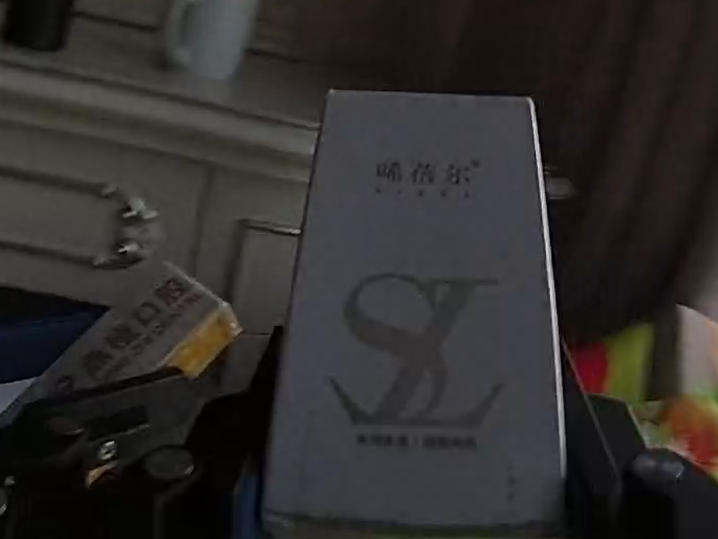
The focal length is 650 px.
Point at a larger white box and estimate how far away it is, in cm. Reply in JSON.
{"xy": [416, 403], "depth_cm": 8.5}
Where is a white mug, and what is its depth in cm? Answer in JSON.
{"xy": [207, 24], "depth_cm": 53.0}
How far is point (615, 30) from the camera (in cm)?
65.8
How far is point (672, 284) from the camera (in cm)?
58.6
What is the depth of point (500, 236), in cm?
10.2
